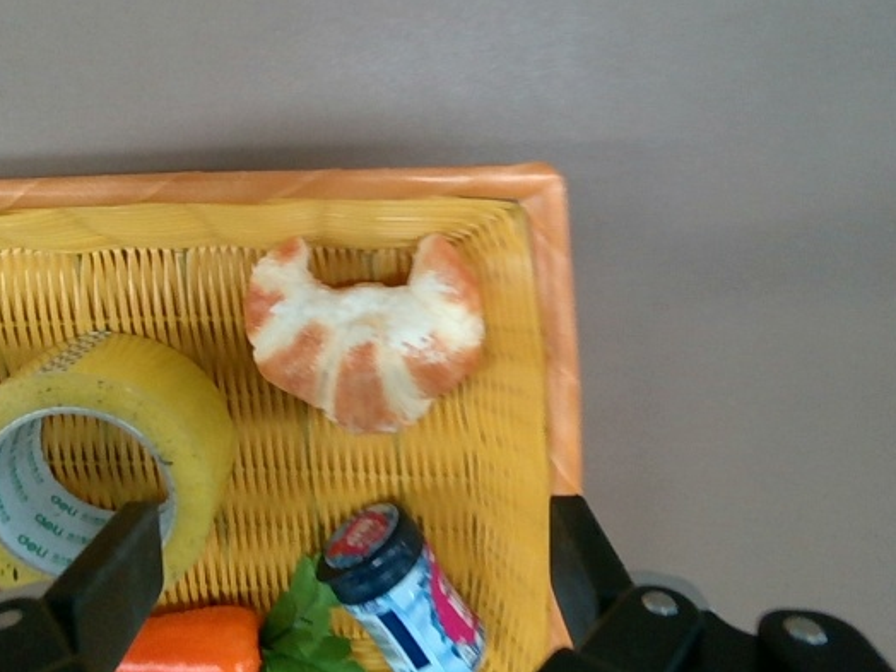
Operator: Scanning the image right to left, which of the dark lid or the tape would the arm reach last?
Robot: the tape
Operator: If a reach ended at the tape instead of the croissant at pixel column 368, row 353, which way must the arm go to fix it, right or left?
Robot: right
